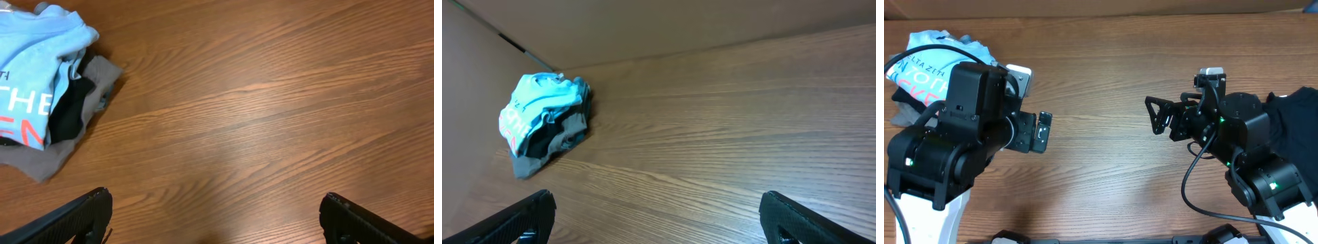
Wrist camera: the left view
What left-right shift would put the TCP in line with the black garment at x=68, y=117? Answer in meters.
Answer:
0.262 meters to the left to line up with the black garment at x=68, y=117.
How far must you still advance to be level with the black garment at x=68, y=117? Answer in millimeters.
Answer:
Close to 276 millimeters.
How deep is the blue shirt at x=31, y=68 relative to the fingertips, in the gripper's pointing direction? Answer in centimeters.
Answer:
Roughly 26.2 centimeters.
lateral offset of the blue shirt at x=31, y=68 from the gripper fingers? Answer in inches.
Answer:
11.2 inches to the left.
